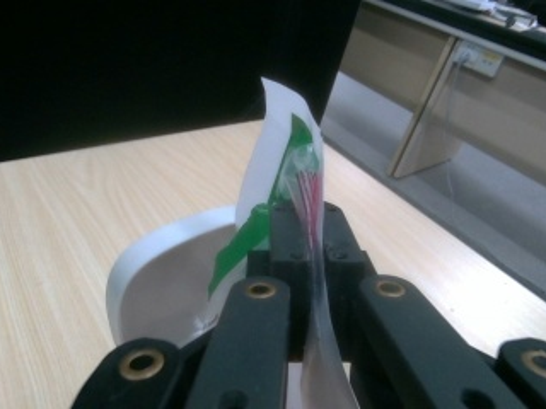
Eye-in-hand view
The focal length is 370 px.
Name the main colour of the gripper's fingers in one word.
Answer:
Black
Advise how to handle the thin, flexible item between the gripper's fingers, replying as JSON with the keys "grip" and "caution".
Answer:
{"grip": "gentle but firm pinch", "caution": "avoid tearing or crumpling it"}
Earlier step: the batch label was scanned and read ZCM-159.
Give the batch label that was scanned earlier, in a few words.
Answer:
ZCM-159
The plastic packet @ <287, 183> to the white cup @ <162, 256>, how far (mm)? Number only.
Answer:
53
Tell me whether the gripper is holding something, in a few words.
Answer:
Yes, it is.
